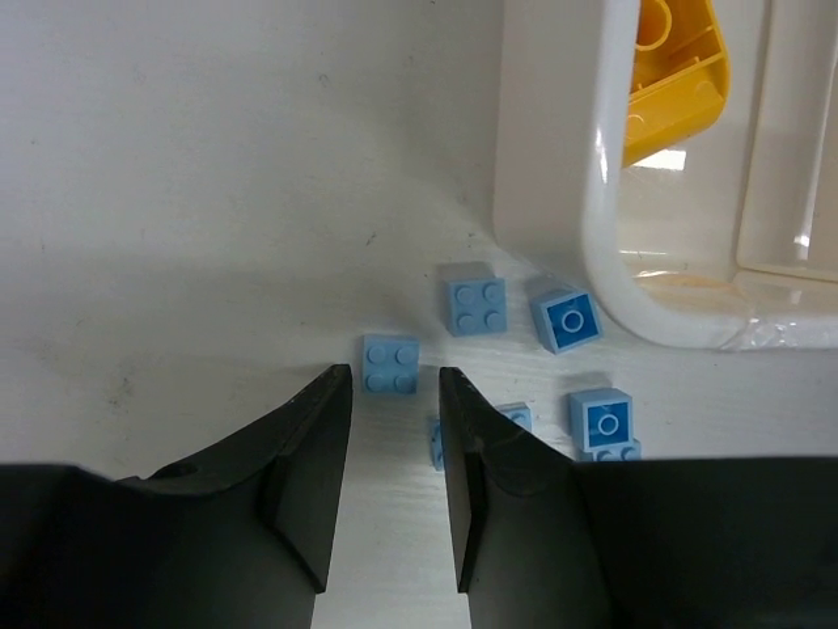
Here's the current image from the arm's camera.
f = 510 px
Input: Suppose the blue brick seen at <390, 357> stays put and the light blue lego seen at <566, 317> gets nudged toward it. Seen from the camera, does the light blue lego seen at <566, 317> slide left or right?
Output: left
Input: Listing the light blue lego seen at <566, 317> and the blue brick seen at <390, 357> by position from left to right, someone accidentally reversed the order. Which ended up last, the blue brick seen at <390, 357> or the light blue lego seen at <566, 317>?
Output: the blue brick
